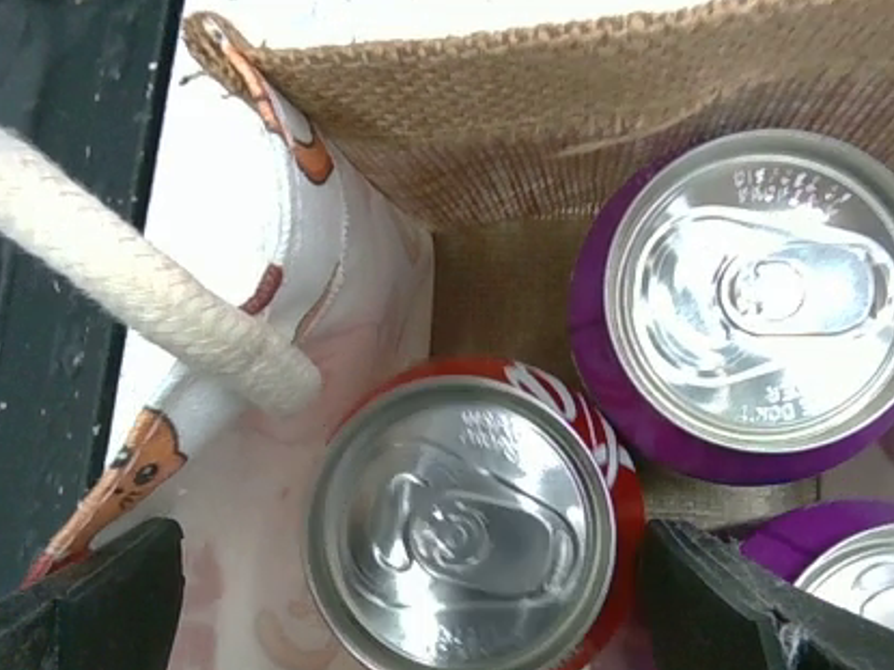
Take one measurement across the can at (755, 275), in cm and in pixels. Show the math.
True size ≈ 6.1 cm
Endpoints: (755, 132), (755, 483)
Size in the image = 483 - 132 = 351 px
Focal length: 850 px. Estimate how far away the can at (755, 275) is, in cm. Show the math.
Distance from the camera = focal length × true size / size in the image = 850 × 6.1 / 351 = 14.8 cm
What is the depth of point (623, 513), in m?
0.142
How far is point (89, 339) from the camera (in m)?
0.282
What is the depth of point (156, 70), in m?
0.283
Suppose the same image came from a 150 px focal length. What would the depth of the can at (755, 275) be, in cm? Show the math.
Distance from the camera = focal length × true size / size in the image = 150 × 6.1 / 351 = 2.6 cm
